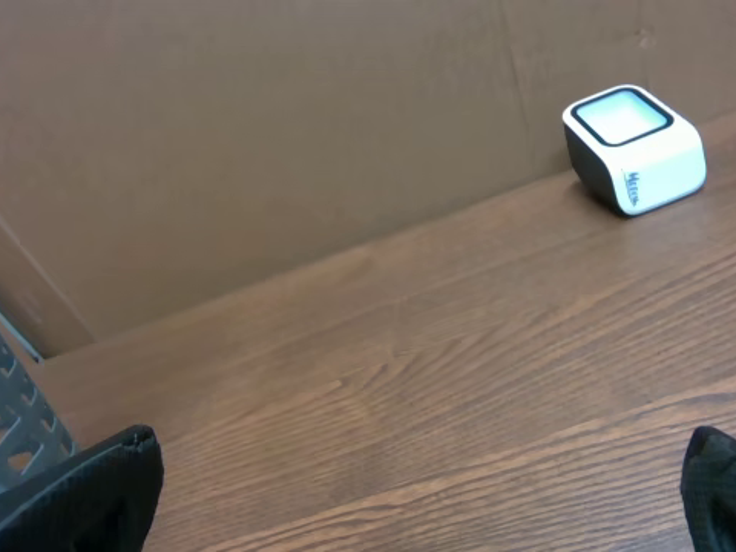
does the spot at pixel x=200, y=327 exceed 40 centimetres in distance from the camera
True or false?
=> true
Does the spot at pixel x=364, y=345 fall at a range of less than 20 centimetres from the camera? True or false?
=> false
Distance from camera to the spot at pixel x=407, y=394: does it exceed 90 centimetres? True or false?
=> false
camera to the spot at pixel x=23, y=111 distance pls
Report lengths in centimeters.
=> ~59.9 centimetres
Looking at this photo, is the spot at pixel x=626, y=232 or the spot at pixel x=46, y=379 farther from where the picture was taken?
=> the spot at pixel x=46, y=379
Depth reading at the spot at pixel x=114, y=62? Report lengths in centimeters.
=> ~56.9 centimetres
